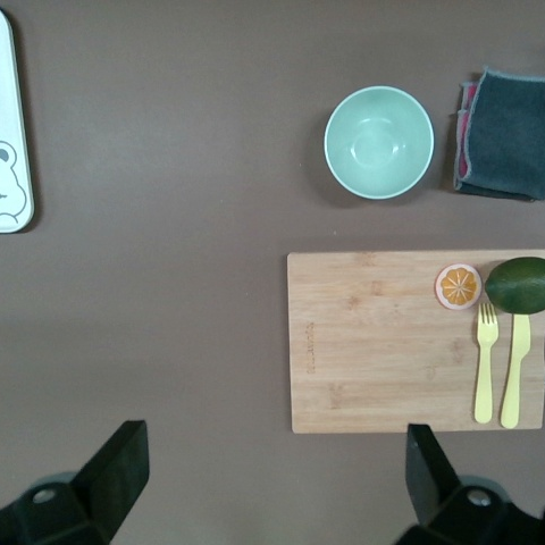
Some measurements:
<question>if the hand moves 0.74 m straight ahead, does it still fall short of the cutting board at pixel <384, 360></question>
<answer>No</answer>
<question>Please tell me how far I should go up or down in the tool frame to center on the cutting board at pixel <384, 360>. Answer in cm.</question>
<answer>9.6 cm down</answer>
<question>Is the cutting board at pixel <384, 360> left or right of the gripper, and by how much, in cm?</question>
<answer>10.9 cm to the right</answer>
